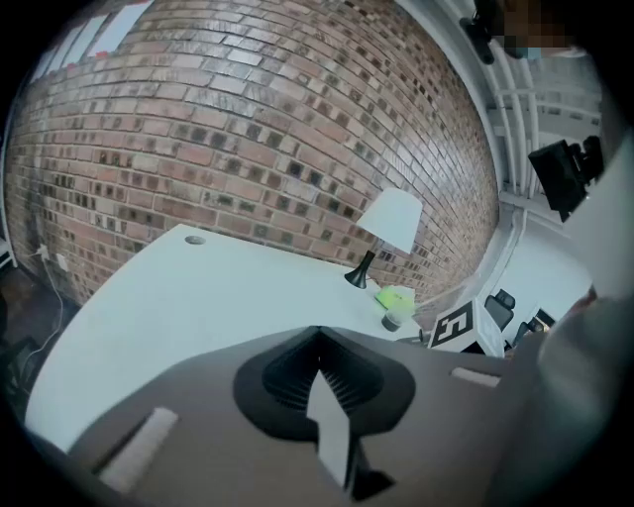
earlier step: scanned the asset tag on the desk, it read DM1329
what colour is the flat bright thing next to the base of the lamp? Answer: lime green
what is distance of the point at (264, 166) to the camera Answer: Around 42.1 cm.
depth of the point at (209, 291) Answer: Looks like 23.6 cm.
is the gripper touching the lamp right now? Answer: no, the gripper isn't touching the lamp.
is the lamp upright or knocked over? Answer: the lamp is standing upright.
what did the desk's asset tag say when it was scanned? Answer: DM1329
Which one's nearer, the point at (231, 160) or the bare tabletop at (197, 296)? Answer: The bare tabletop at (197, 296) is closer to the camera.
